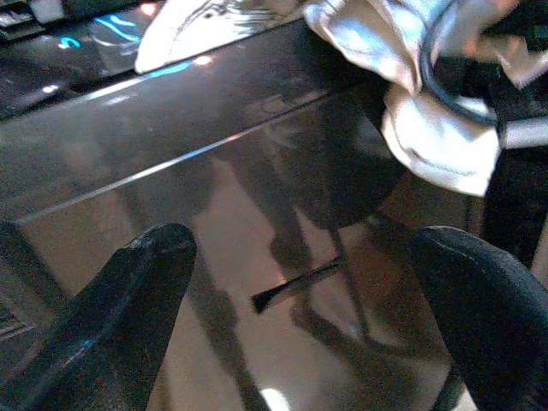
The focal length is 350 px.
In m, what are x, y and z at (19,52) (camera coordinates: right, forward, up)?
(-0.285, 0.383, 0.168)

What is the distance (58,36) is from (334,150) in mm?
358

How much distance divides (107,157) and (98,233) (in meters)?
0.048

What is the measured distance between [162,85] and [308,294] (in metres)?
0.209

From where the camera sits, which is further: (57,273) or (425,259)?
(57,273)

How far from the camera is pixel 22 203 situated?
0.598ft

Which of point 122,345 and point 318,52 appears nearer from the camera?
point 122,345

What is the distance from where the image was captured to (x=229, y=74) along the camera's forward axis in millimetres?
196

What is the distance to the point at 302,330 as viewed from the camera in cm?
33.0

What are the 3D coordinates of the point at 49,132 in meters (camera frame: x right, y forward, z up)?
(-0.114, 0.173, 0.036)

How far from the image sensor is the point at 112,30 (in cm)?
40.8

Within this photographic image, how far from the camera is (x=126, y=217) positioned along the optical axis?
20.8 cm

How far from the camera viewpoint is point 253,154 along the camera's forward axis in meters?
0.222

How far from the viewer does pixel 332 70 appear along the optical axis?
211 millimetres

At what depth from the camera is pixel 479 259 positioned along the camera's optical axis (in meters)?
0.073

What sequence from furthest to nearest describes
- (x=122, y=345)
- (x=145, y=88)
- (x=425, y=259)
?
(x=145, y=88) → (x=425, y=259) → (x=122, y=345)

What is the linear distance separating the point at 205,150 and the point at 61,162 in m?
0.076

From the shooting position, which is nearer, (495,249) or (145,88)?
(495,249)

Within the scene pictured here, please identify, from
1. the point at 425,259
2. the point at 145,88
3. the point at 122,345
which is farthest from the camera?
the point at 145,88

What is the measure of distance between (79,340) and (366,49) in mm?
196

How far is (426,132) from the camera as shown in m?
0.228

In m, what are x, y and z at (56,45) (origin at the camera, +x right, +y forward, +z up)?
(-0.250, 0.394, 0.181)

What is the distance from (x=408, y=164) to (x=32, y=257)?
246 millimetres
